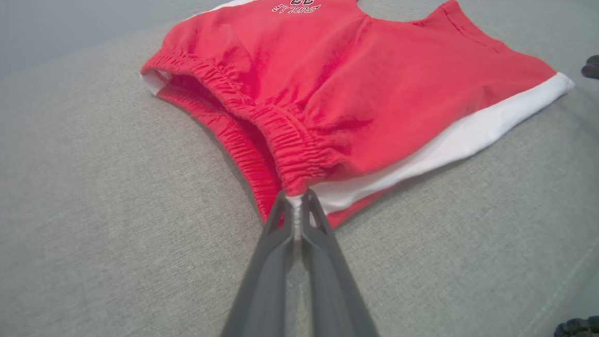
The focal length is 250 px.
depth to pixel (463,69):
8.9 inches
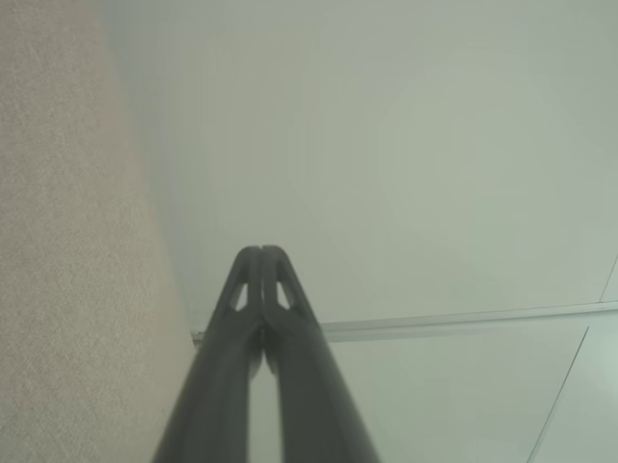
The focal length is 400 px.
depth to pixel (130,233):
13.4 inches
